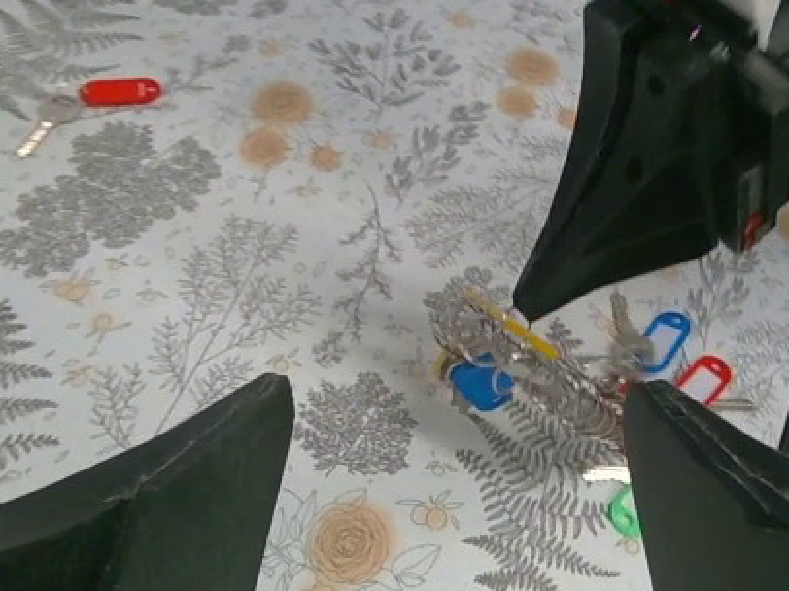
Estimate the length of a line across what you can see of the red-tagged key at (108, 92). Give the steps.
Actual size ≈ 4.9 cm
Edges: (80, 92), (162, 92)
Size in the image = 162 − 80 = 82 px
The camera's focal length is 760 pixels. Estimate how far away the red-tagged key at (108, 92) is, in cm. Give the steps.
Depth = focal length × actual size ÷ size in the image = 760 × 4.9 ÷ 82 = 45.4 cm
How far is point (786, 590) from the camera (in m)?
0.08
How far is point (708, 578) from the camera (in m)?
0.10
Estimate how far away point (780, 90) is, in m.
0.21
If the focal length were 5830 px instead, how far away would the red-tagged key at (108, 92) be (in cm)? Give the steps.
Depth = focal length × actual size ÷ size in the image = 5830 × 4.9 ÷ 82 = 348.4 cm
